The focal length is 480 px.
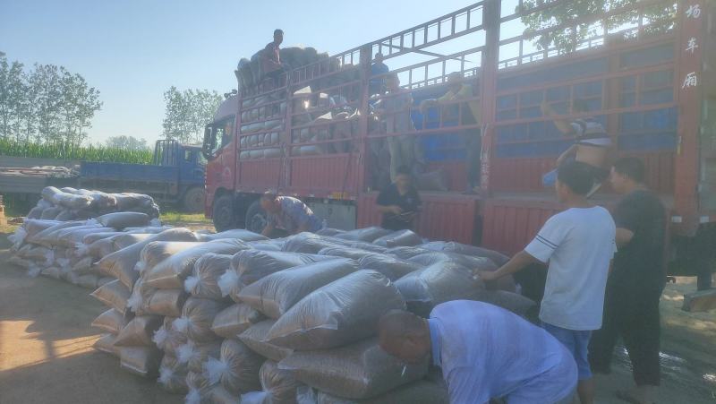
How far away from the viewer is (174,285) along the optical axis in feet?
10.3

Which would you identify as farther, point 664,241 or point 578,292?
point 664,241

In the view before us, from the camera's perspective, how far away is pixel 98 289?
12.9 feet

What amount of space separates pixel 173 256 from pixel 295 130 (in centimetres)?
416

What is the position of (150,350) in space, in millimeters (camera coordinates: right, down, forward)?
(-1402, 1005, 3260)

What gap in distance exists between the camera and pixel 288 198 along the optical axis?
18.0ft

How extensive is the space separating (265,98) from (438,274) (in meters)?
6.03

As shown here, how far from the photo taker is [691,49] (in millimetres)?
3029

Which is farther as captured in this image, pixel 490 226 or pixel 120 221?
pixel 120 221

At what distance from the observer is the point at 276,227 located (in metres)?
5.65

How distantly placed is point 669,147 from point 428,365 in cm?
310

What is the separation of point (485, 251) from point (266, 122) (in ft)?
16.8

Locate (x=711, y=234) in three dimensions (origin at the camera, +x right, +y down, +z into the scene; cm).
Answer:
(269, 24, 366)

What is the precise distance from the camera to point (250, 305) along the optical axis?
2627 mm

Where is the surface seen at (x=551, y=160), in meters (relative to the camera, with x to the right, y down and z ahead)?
(1.96, -0.42, 4.87)

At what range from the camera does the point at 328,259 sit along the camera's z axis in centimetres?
298

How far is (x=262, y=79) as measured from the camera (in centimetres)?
793

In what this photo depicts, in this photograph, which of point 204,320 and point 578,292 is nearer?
point 578,292

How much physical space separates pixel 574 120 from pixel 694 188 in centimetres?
97

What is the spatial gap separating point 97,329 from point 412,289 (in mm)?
3252

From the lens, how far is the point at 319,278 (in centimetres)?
259

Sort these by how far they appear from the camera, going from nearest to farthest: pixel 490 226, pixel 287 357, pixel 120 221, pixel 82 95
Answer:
pixel 287 357 < pixel 490 226 < pixel 120 221 < pixel 82 95

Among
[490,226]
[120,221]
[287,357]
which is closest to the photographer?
[287,357]
